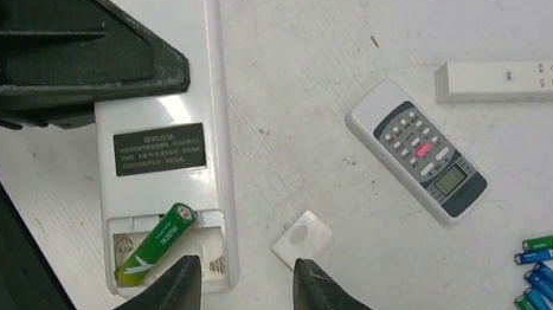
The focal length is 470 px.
1. To reach the remote control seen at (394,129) starting at the green battery seen at (179,218), which would be the wrong way to move in the image, left or right?
A: left
B: right
A
2. If this image were mirrored top-to-bottom, would the remote control then be to the left or right of the green battery seen at (179,218)?
A: left
B: right
B
3. Reading the photo as a north-up map, which of the green battery seen at (179,218) or the remote control would you reach first when walking in from its southern edge?
A: the remote control
B: the green battery
B
4. Suppose the picture is drawn on a screen starting at its bottom row. Which shows up first, the green battery seen at (179,218) or the remote control?
A: the remote control
B: the green battery
B
5. Does the remote control fail to be nearer the camera than the green battery seen at (179,218)?
A: no
B: yes
B
